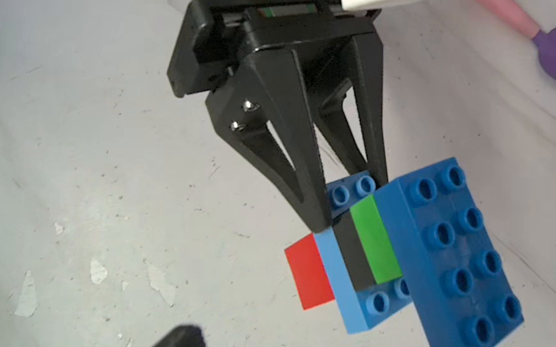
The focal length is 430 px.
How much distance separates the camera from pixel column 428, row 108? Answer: 38.1 centimetres
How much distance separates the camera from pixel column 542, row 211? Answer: 34.3 centimetres
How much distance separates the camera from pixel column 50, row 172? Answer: 41.4 centimetres
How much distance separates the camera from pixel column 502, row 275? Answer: 15.6 centimetres
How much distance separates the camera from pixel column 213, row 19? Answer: 19.3 centimetres
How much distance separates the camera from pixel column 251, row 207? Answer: 38.3 centimetres
